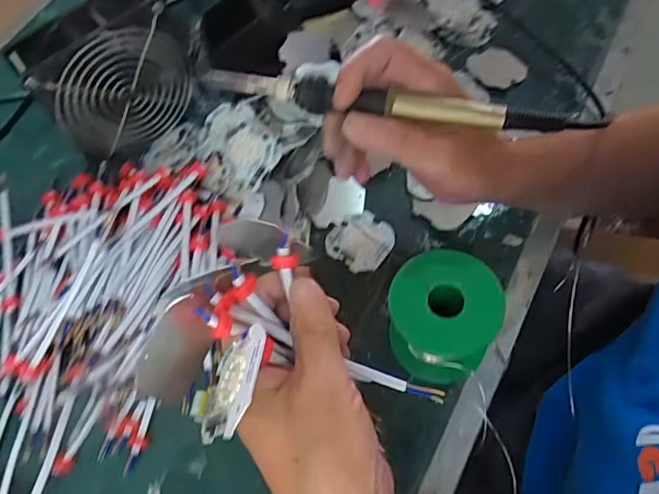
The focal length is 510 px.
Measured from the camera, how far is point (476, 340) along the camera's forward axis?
1.003 feet

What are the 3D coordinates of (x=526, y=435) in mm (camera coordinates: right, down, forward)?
(172, 165, 445)

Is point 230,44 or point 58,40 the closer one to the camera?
point 58,40

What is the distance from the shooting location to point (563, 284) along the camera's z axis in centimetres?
48.7

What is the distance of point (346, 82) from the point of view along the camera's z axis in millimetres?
273

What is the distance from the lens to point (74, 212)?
1.316 feet

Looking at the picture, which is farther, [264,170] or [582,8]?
[582,8]

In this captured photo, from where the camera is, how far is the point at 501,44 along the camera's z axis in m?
0.484

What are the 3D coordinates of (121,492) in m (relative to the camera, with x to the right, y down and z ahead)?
(-0.139, 0.164, 0.340)

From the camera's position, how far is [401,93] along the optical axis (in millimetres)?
279

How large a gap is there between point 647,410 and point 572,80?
0.315 meters

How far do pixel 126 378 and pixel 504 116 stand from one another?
289 millimetres

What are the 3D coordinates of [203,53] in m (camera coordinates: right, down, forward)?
(-0.108, -0.167, 0.439)

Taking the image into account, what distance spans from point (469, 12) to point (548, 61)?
0.091 meters

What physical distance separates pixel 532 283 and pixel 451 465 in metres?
0.145

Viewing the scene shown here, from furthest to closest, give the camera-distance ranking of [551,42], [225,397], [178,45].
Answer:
1. [551,42]
2. [178,45]
3. [225,397]

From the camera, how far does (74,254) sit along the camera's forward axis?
15.74 inches

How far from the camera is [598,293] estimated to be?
48.7cm

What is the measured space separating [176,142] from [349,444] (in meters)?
0.317

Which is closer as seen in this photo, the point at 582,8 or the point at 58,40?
the point at 58,40

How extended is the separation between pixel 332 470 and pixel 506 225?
0.269 meters

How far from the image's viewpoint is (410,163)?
28.5cm

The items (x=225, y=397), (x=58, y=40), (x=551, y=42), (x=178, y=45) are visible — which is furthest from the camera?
(x=551, y=42)
